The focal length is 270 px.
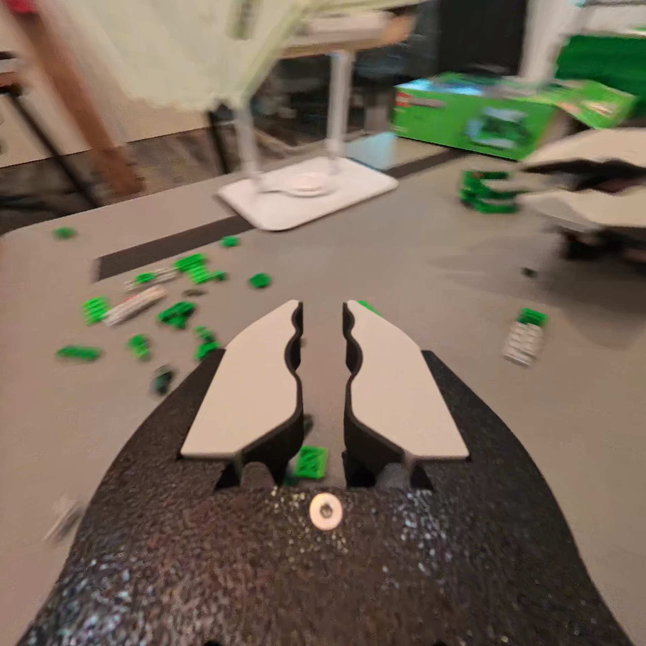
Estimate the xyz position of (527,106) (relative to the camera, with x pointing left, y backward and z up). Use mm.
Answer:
(-303, -402, 321)

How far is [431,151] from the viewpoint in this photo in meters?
0.50

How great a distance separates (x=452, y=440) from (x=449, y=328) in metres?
0.18

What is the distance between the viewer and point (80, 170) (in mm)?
2320

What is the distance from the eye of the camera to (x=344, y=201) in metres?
0.37

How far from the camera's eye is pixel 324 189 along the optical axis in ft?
1.27

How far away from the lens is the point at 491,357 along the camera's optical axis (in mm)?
207

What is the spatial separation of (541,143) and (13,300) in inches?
27.77

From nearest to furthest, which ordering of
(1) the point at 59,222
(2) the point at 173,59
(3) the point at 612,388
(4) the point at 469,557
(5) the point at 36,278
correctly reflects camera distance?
(4) the point at 469,557 → (3) the point at 612,388 → (2) the point at 173,59 → (5) the point at 36,278 → (1) the point at 59,222

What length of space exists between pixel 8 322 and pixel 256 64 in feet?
1.03

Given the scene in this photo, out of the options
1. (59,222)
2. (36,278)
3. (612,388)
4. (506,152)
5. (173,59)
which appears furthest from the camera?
(506,152)

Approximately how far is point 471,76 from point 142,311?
0.73 meters

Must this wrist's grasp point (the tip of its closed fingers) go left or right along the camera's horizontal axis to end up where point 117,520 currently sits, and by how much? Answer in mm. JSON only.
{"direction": "left", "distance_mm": 39}

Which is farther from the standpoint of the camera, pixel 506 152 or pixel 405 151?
pixel 405 151

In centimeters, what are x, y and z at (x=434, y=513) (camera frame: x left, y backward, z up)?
(-2.0, -4.9, -3.5)

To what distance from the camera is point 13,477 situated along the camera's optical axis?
0.16 metres

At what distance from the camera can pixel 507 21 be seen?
1.07 metres

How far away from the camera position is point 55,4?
207.4 centimetres

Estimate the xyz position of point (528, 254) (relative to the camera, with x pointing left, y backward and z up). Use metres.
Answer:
(-0.219, -0.288, 0.073)

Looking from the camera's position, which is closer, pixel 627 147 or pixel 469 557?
pixel 469 557

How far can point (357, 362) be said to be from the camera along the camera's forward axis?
0.10 m

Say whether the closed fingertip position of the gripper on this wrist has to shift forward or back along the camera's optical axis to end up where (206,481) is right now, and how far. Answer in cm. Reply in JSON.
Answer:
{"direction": "back", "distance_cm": 8.6}

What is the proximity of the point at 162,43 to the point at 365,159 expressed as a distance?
344mm

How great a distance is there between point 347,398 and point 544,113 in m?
0.55

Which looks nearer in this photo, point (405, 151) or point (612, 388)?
point (612, 388)

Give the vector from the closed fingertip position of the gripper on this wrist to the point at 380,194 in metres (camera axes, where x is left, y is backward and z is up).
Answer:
(-0.083, -0.248, 0.177)

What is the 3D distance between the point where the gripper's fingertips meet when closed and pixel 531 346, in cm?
17.4
